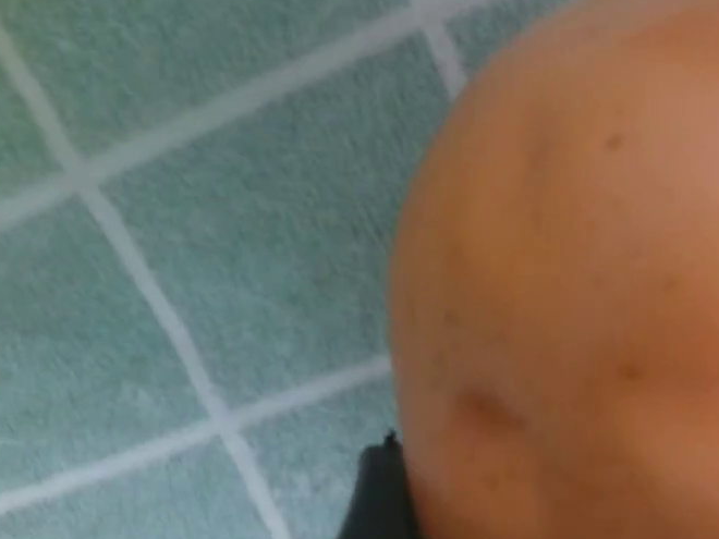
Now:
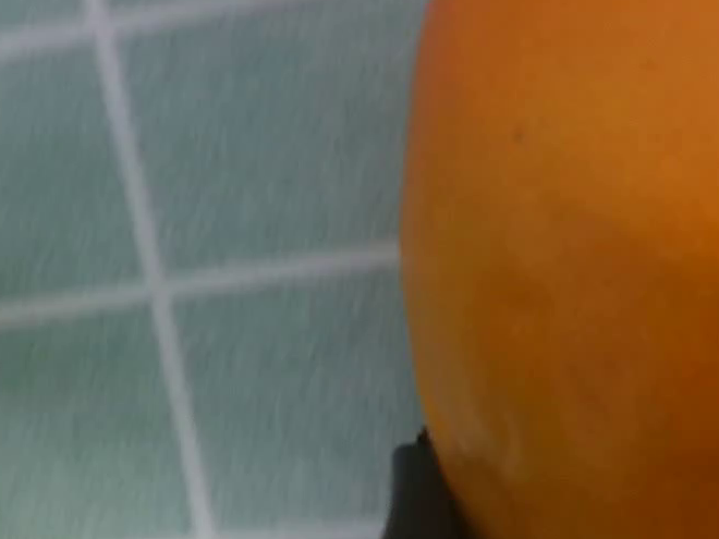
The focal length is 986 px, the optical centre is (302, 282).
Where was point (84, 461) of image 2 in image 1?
out of view
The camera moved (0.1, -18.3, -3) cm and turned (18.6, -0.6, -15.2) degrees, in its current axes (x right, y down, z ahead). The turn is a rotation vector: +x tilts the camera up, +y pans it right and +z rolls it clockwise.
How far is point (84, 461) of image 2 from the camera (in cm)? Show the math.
Same point in image 1: out of view, so can't triangulate
Depth by eye ~ 15.5 cm
